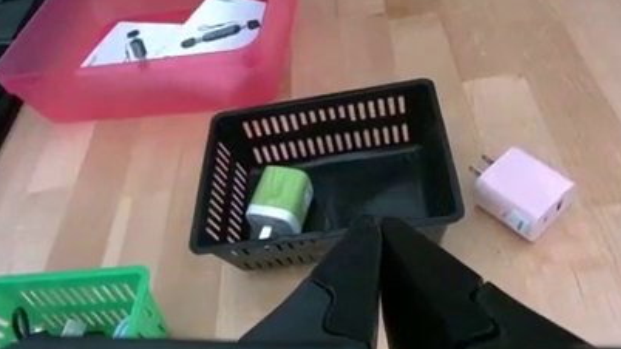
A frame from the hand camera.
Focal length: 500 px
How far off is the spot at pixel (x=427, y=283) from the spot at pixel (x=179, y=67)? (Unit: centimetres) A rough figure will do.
It comes to 36 cm.
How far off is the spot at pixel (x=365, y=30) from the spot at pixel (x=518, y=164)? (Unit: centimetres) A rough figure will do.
It comes to 22 cm.
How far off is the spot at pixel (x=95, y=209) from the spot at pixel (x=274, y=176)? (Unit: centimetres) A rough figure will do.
It comes to 16 cm.
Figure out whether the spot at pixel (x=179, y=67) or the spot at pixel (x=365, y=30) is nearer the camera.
The spot at pixel (x=179, y=67) is nearer the lens.
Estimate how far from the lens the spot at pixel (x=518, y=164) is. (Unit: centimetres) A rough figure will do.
Estimated at 30 cm.
